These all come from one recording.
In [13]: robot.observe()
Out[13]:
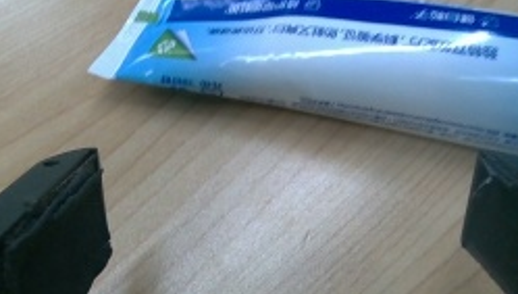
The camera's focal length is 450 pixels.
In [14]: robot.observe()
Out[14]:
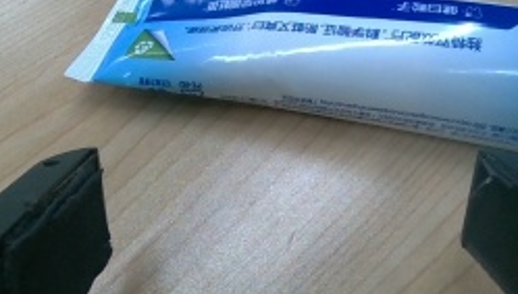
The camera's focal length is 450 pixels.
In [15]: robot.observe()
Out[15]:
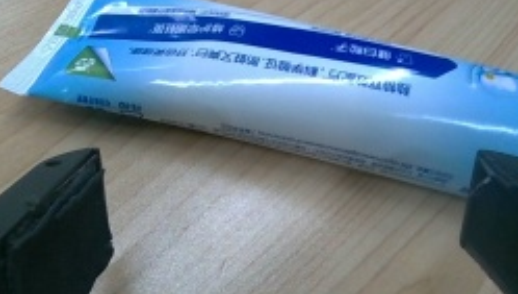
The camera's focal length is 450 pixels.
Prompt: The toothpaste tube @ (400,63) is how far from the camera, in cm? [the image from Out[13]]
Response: ~11.9 cm.

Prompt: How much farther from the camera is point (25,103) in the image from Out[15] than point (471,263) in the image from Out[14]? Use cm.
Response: 2.3 cm.

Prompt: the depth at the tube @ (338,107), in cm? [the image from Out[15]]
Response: ~12.0 cm.

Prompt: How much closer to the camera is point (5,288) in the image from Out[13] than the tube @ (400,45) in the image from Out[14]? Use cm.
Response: 5.4 cm.

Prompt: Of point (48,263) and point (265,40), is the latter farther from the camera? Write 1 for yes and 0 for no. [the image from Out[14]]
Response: 1

